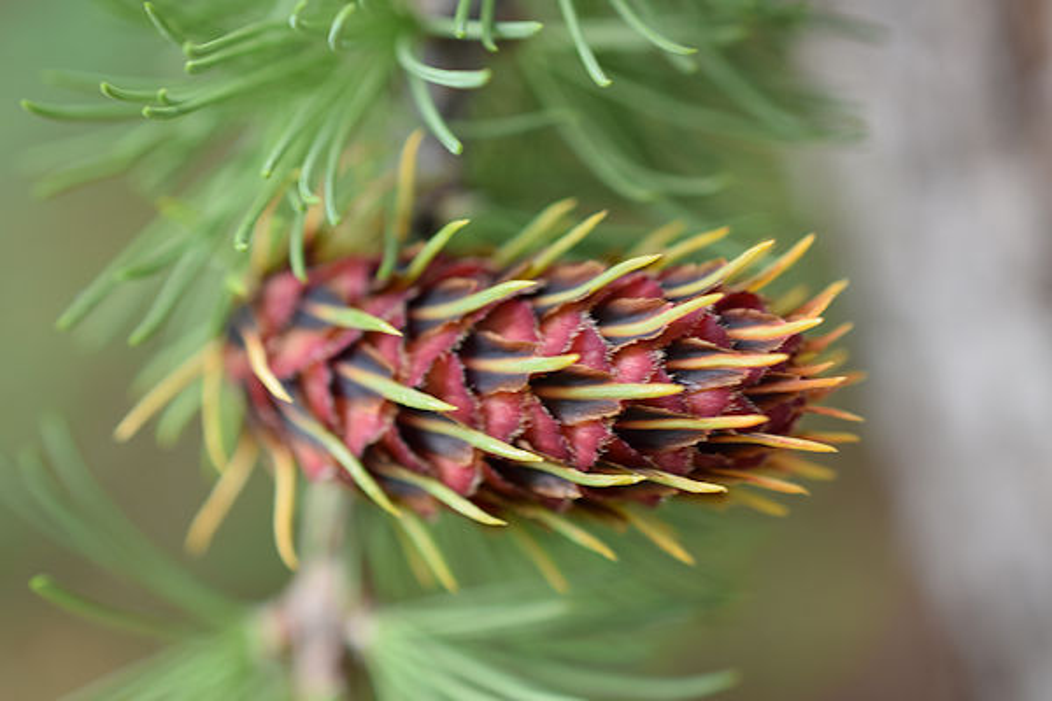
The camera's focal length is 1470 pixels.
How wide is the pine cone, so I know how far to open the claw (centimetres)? 1.5 cm
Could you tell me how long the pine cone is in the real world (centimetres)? 3.6 cm
